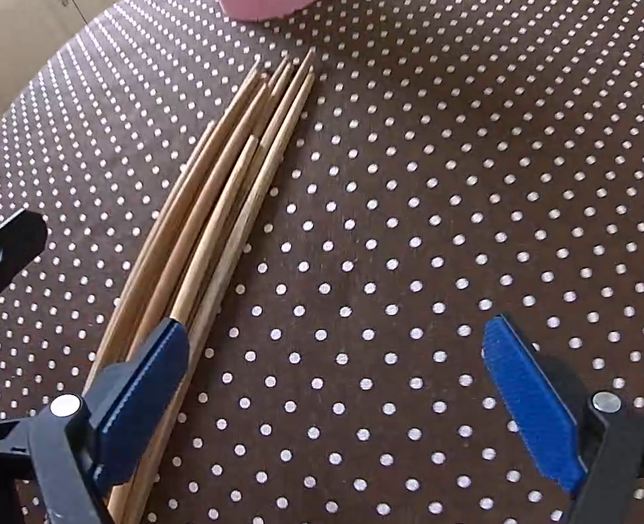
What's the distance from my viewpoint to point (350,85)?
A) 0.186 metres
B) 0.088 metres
A)
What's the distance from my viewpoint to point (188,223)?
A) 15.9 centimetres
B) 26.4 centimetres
A)
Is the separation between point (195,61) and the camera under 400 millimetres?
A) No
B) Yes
B)
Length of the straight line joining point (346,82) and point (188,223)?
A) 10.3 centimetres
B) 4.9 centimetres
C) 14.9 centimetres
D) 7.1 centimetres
A)
